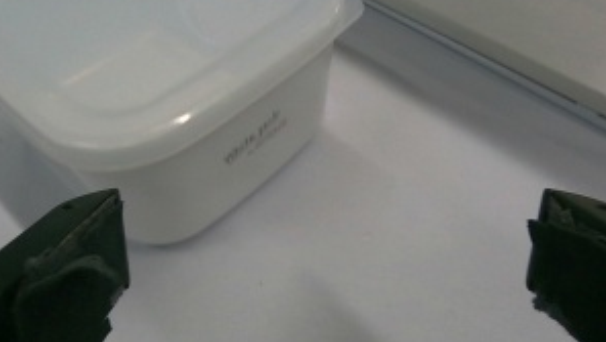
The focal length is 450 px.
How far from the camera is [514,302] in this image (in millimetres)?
158

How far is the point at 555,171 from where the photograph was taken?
0.192 metres

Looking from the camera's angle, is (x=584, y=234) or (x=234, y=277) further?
(x=234, y=277)

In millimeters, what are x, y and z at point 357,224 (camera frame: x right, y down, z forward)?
(21, 21, 175)

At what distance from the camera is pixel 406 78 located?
0.226 m

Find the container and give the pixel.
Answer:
(142, 70)

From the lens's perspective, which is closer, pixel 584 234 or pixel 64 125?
pixel 584 234

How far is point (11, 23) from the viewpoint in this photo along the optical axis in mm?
151

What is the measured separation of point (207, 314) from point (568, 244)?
114 mm

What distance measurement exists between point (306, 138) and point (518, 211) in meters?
0.091

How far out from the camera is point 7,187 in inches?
7.14

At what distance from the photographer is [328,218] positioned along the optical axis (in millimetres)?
177

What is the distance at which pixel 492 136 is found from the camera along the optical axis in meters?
0.203

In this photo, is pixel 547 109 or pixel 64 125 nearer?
pixel 64 125

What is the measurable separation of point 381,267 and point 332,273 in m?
0.018

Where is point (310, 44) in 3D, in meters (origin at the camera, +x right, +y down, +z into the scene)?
(0.002, -0.040, 0.140)

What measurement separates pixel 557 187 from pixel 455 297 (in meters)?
0.070

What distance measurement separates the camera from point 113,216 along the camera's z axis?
7.8 cm
